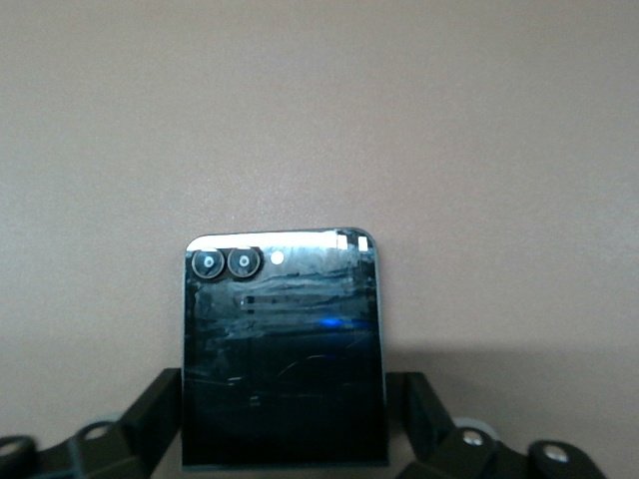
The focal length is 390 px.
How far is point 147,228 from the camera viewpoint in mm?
163

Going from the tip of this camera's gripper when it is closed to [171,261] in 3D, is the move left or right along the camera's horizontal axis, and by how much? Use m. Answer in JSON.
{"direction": "left", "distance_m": 0.052}

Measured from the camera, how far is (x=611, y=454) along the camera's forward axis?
0.458 ft

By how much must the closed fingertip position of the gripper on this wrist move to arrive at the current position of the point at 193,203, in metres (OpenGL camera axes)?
(-0.044, 0.076, 0.000)

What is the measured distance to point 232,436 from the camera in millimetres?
133

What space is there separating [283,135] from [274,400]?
0.11m

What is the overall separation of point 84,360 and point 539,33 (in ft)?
0.78

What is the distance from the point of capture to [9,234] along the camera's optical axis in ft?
0.55

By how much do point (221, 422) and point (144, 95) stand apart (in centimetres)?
14.2

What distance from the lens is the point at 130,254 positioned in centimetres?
16.2

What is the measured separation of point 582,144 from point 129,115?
0.641 feet

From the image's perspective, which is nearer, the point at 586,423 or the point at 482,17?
the point at 586,423

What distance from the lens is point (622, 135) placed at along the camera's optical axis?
0.16 metres

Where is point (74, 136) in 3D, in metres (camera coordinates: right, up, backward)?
(-0.111, 0.047, -0.172)

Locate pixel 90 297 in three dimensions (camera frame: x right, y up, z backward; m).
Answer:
(-0.097, -0.024, -0.160)

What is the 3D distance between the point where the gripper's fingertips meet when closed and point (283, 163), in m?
0.09

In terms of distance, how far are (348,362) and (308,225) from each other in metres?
0.06

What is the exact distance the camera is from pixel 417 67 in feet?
0.55

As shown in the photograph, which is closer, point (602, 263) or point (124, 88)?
point (602, 263)

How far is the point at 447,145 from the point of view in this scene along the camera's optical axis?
161 millimetres

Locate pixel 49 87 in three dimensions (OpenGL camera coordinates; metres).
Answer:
(-0.126, 0.071, -0.177)

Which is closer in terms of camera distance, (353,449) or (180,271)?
(353,449)

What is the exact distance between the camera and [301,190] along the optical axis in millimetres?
162

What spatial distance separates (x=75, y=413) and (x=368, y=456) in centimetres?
11.7
